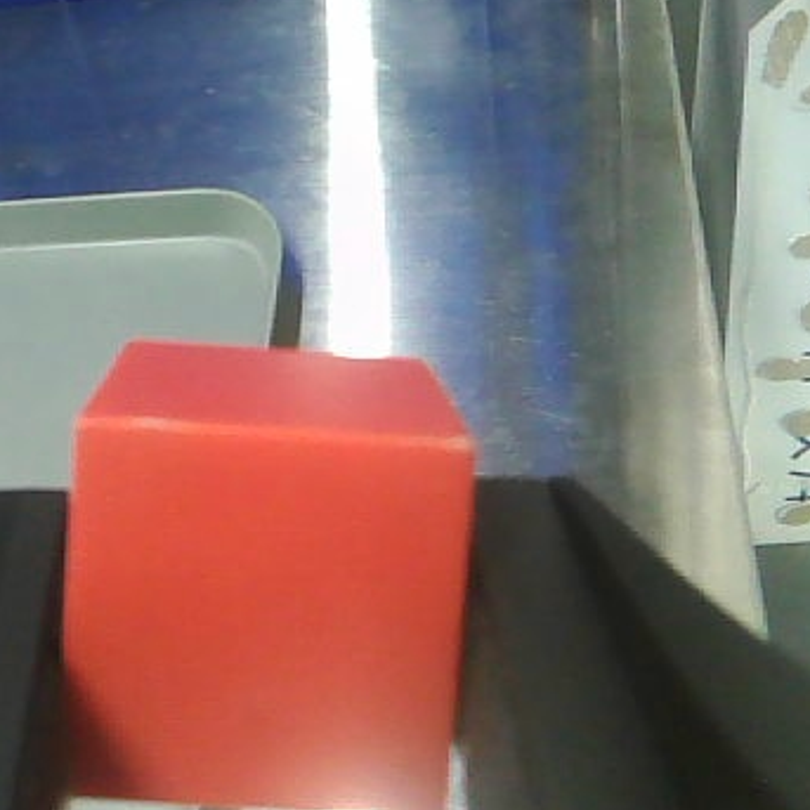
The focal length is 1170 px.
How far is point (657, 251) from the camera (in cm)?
36.9
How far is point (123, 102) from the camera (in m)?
0.49
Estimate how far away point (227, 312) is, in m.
0.39
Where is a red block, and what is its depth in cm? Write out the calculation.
Pixel: (272, 582)
Opposite edges: (67, 568), (465, 590)
Span in the image = sqrt((465 - 67)^2 + (590 - 568)^2) = 399 px
Physical span: about 3.4 cm
Distance from the camera = focal length * physical span / span in the image = 1170 * 3.4 / 399 = 10.0 cm
